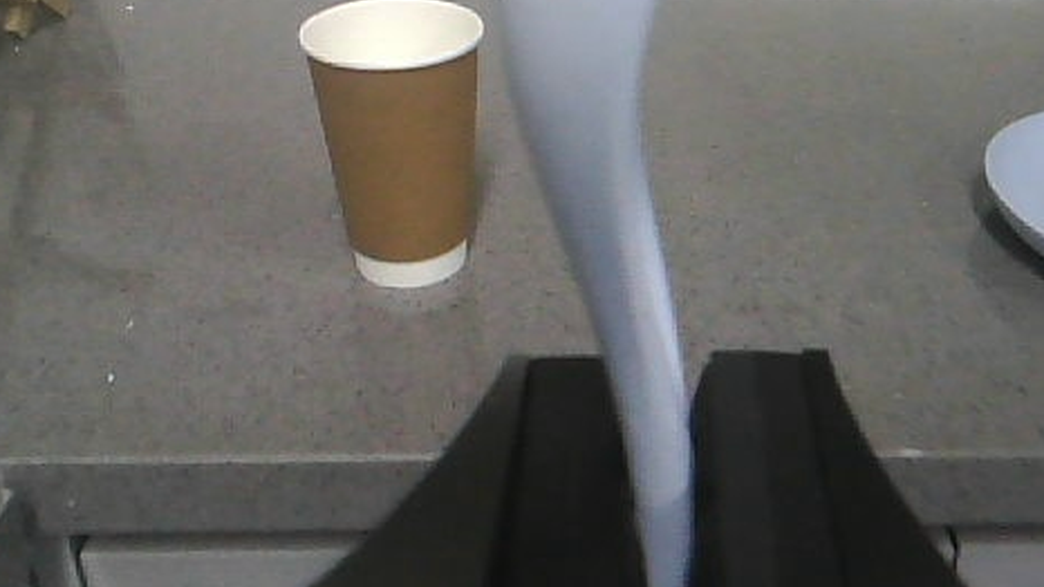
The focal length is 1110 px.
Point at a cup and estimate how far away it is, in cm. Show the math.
Pixel: (393, 187)
Opposite edges: (325, 143), (473, 143)
Span in the image = 473 - 325 = 148 px
Real span ≈ 7.0 cm
Depth = focal length · real span / span in the image = 1110 · 7.0 / 148 = 52.5 cm
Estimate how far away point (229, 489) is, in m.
0.47
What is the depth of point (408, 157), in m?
0.53
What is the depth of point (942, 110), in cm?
78.7
